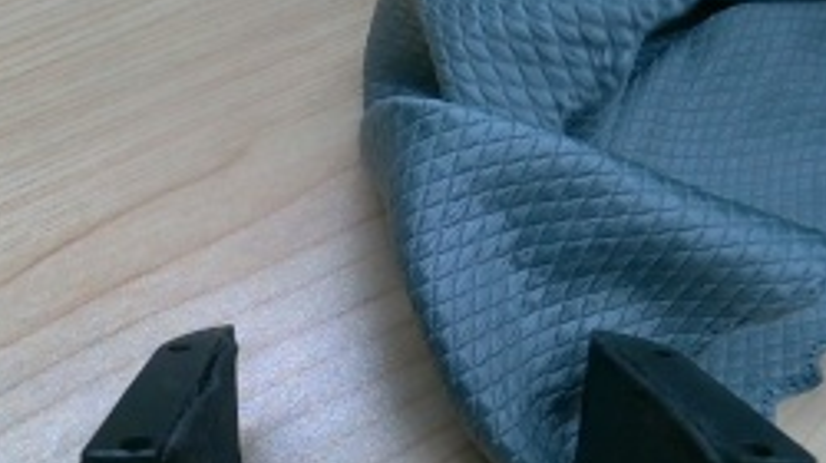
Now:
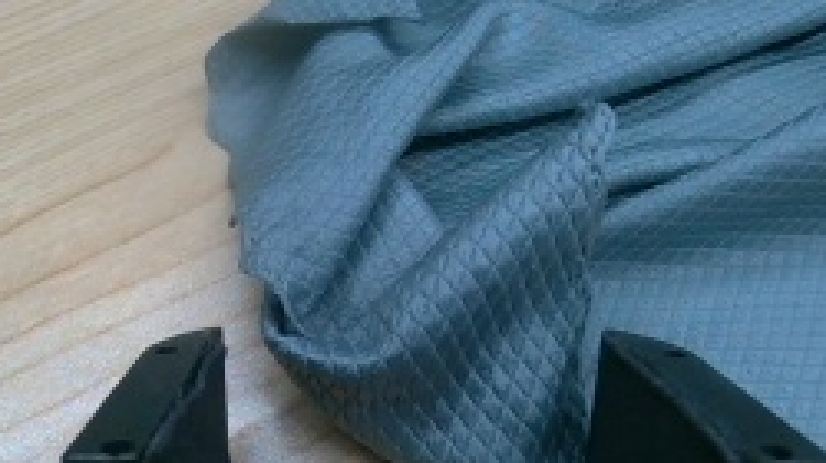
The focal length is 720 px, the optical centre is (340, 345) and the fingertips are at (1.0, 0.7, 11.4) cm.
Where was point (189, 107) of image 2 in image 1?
[263, 111]
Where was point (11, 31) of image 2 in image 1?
[81, 31]
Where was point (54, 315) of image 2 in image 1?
[139, 318]
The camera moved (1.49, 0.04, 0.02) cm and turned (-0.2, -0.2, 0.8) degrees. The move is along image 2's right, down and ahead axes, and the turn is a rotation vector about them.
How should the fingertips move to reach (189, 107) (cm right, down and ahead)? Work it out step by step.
In image 1: (263, 111)
Lens distortion: small
With the camera's turn undone = (263, 111) rotated by (0.2, 0.2, -0.8) degrees = (262, 109)
Parallax in x = 262 - 189 = 73 px
Pixels from centre = 262 - 340 = -78 px
Depth = (focal length × move right - pixels from centre × move ahead) / parallax = (720 × 1.49 - (-78) × 0.02) / 73 = (1072.8 - (-1.56)) / 73 = 1074.36 / 73 = 14.7 cm
Right of the camera = (x - centre x) × depth / focal length = (189 - 340) × 14.7 / 720 = -3.1 cm
Down from the camera = (y - centre y) × depth / focal length = (107 - 345) × 14.7 / 720 = -4.9 cm
From the fingertips = (right, down, depth) - fingertips = (-3.1, -4.9, 14.7) - (1.0, 0.7, 11.4) = (-4.1, -5.6, 3.3) cm
Would closing now pinch that exact spot? no
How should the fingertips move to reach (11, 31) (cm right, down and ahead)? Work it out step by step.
In image 1: (81, 31)
Lens distortion: small
With the camera's turn undone = (81, 31) rotated by (0.2, 0.2, -0.8) degrees = (79, 32)
Parallax in x = 79 - 11 = 68 px
Pixels from centre = 79 - 340 = -261 px
Depth = (focal length × move right - pixels from centre × move ahead) / parallax = (720 × 1.49 - (-261) × 0.02) / 68 = (1072.8 - (-5.22)) / 68 = 1078.02 / 68 = 15.9 cm
Right of the camera = (x - centre x) × depth / focal length = (11 - 340) × 15.9 / 720 = -7.3 cm
Down from the camera = (y - centre y) × depth / focal length = (31 - 345) × 15.9 / 720 = -6.9 cm
From the fingertips = (right, down, depth) - fingertips = (-7.3, -6.9, 15.9) - (1.0, 0.7, 11.4) = (-8.3, -7.6, 4.5) cm
Would closing now pinch that exact spot? no
